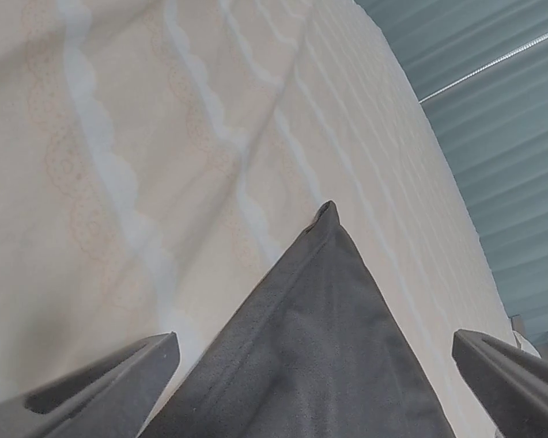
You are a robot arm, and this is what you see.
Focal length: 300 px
Relative to the camera, the spot at (399,53) sits at a depth of 1.251 meters.
In camera coordinates, the spot at (482,158) has a depth of 1.202 meters.
The distance from the camera to the spot at (299,388) is 0.152 meters.
The spot at (262,351) appears at a camera distance of 0.148 meters.
The range from the camera to the spot at (148,11) is 0.160 meters.
From where the picture was taken, the spot at (315,179) is about 0.247 meters away.
From where the picture was taken, the spot at (483,48) is about 1.034 meters away.
